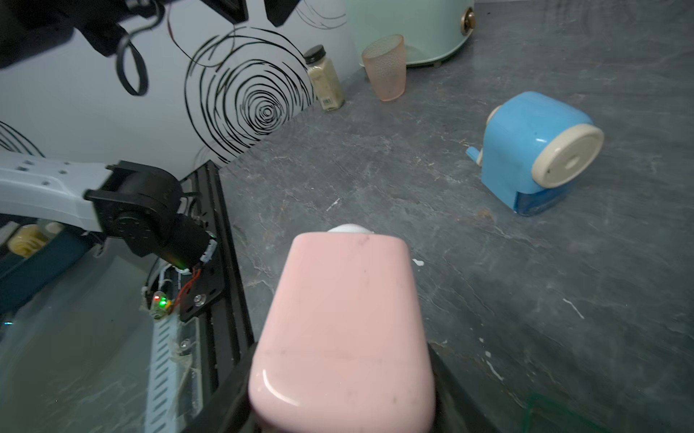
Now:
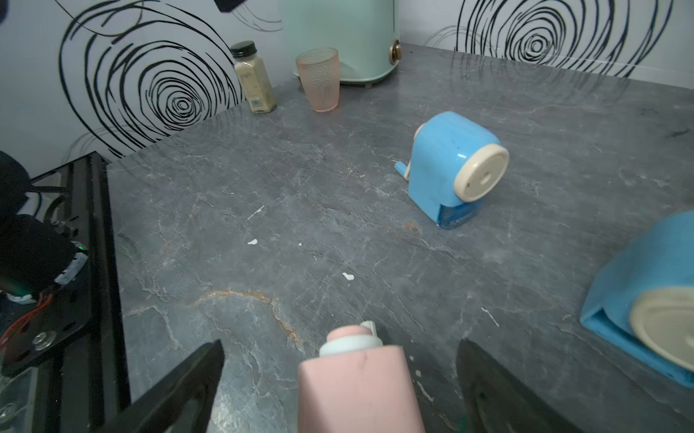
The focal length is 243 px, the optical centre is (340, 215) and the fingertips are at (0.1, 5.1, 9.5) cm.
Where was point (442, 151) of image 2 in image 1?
[517, 136]
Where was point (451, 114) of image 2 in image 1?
[531, 94]
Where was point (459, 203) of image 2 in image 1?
[539, 189]
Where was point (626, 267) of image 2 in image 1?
out of view
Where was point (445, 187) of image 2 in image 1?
[521, 174]
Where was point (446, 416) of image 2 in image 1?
[516, 395]
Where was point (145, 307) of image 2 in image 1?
[257, 281]
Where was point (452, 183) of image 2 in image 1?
[528, 170]
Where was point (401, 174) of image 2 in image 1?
[473, 159]
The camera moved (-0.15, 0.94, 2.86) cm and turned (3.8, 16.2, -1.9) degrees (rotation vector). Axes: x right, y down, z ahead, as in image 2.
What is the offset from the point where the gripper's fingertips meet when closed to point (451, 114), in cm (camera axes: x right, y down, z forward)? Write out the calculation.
Same point in image 1: (531, 94)
Lens distortion: small
With the camera's turn undone = (531, 94) rotated by (-3.8, -16.2, 1.9) degrees = (438, 134)
Parallax in y = 134 - 114 = 20 px
Pixels from centre = 134 - 215 = -81 px
Depth = (focal length * move down - pixels from centre * move ahead) / parallax = (243 * 0.94 - (-81) * 2.86) / 20 = (228.42 - (-231.66)) / 20 = 460.08 / 20 = 23.0 cm
Right of the camera: about 10.6 cm
Down from the camera: about -8.9 cm
Offset = (right, down, depth) - fingertips = (10.6, -8.9, 23.0) - (0.1, 5.1, 9.5) = (10.5, -14.0, 13.5) cm
Is that point where the fingertips would close? no
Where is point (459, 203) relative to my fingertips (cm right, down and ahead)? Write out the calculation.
Same point in image 1: (539, 189)
Lens distortion: small
With the camera's turn undone = (539, 189) rotated by (-3.8, -16.2, 1.9) degrees = (444, 213)
Parallax in x = 444 - 459 = -15 px
Pixels from centre = 444 - 340 = 104 px
Depth = (focal length * move right - pixels from centre * move ahead) / parallax = (243 * (-0.15) - 104 * 2.86) / (-15) = (-36.45 - 297.44) / (-15) = -333.89 / (-15) = 22.3 cm
Right of the camera = (x - centre x) * depth / focal length = (459 - 340) * 22.3 / 243 = 10.9 cm
Down from the camera = (y - centre y) * depth / focal length = (203 - 215) * 22.3 / 243 = -1.1 cm
Offset = (right, down, depth) - fingertips = (10.9, -1.1, 22.3) - (0.1, 5.1, 9.5) = (10.8, -6.2, 12.8) cm
Is that point where the fingertips would close? no
